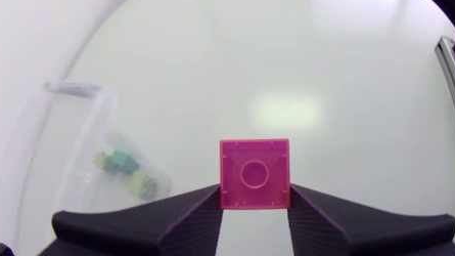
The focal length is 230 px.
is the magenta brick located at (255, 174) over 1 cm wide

Yes

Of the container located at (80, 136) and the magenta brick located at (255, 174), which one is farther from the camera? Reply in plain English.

Comparing the magenta brick located at (255, 174) with the container located at (80, 136), the object at greater depth is the container.

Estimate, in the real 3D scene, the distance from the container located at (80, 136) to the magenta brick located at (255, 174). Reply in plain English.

The actual distance between the container located at (80, 136) and the magenta brick located at (255, 174) is close to 0.130 m.

